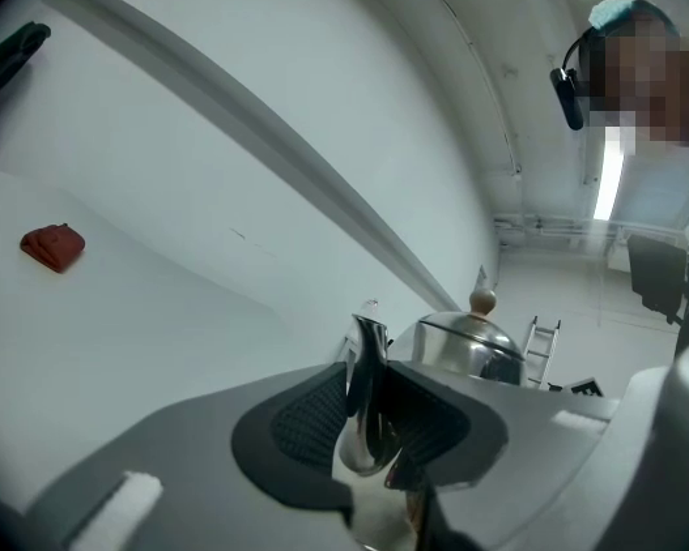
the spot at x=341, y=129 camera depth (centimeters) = 87.2
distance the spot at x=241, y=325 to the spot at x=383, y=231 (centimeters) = 101.1
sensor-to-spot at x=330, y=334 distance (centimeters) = 123.0
